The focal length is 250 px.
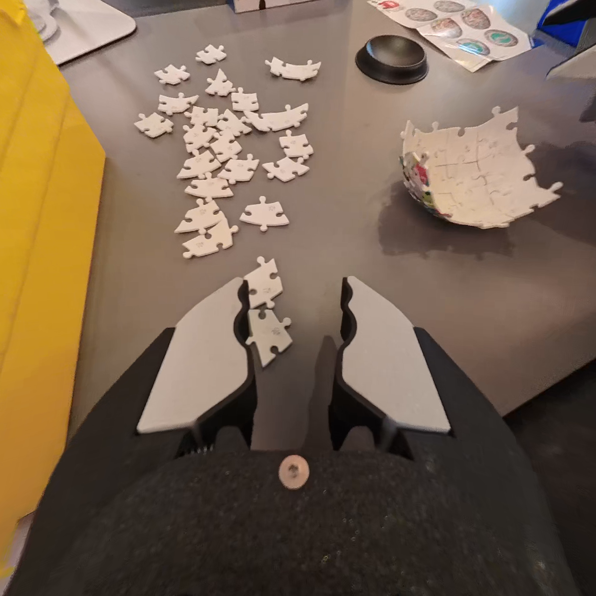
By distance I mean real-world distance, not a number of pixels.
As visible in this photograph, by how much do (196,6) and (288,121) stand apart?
0.28 meters

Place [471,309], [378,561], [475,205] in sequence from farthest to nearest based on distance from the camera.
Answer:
1. [475,205]
2. [471,309]
3. [378,561]

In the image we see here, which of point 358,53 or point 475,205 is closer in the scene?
point 475,205

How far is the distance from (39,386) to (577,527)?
295mm

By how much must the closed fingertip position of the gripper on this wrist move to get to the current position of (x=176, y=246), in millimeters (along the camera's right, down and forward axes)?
(-94, -31, 54)

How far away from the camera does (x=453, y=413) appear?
0.06 metres

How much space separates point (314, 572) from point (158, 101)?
1.216 feet

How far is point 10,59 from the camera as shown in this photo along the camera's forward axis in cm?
13.5

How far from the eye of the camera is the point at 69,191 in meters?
0.17

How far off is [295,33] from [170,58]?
6.56 inches

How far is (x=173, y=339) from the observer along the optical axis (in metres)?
0.09

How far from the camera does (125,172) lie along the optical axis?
0.735ft

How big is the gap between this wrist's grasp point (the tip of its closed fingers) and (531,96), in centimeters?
39.2

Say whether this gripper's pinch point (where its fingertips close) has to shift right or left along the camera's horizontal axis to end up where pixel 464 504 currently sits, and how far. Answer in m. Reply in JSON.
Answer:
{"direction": "right", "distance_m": 0.031}

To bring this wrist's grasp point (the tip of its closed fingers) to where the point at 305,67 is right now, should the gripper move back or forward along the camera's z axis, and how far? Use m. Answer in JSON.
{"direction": "forward", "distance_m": 0.151}

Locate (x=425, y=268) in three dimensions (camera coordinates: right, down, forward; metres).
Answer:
(0.101, -0.023, 0.199)

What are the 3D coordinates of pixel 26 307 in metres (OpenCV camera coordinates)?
(-0.136, 0.005, 0.125)

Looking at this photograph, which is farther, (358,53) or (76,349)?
(358,53)

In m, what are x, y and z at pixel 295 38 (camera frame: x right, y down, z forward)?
(-0.003, -0.338, 0.326)

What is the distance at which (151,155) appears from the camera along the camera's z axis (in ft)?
0.77

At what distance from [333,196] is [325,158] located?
4.8 centimetres

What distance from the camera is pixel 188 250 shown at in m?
0.19

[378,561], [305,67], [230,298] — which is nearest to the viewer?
[378,561]

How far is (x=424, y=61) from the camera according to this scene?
0.30m

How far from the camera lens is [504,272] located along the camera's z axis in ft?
0.66

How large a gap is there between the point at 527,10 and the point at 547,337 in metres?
0.54

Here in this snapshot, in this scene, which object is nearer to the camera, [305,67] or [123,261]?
[123,261]
